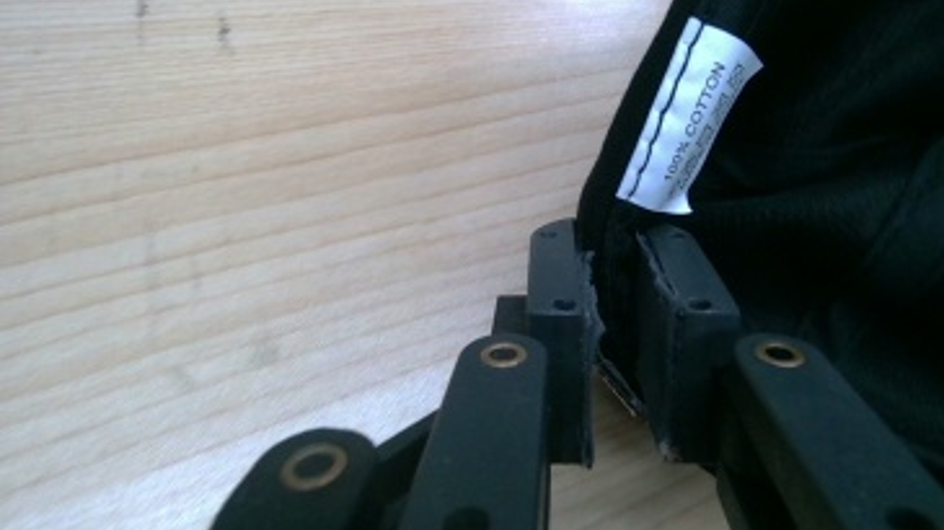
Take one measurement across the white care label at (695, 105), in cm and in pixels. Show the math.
True size ≈ 2.9 cm
Edge pixels: (650, 207), (728, 35)
Size in pixels = sqrt((728 - 650)^2 + (207 - 35)^2) = 189 px
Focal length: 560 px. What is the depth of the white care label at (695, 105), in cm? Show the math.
Depth = focal length * true size / size in pixels = 560 * 2.9 / 189 = 8.6 cm
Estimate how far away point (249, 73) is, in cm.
15.8
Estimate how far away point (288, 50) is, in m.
0.165
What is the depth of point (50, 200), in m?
0.130
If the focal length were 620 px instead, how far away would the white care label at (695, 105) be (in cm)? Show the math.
Depth = focal length * true size / size in pixels = 620 * 2.9 / 189 = 9.5 cm
